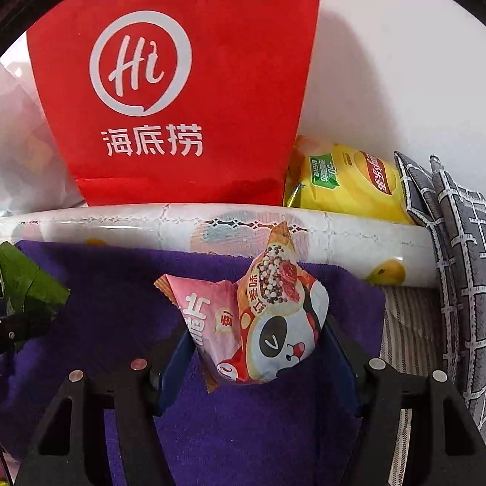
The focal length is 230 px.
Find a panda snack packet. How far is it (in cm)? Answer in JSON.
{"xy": [252, 328], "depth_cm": 8.6}
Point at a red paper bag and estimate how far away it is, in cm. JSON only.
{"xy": [166, 100], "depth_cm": 11.8}
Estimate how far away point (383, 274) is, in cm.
16.8
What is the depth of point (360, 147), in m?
0.258
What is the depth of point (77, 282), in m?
0.157
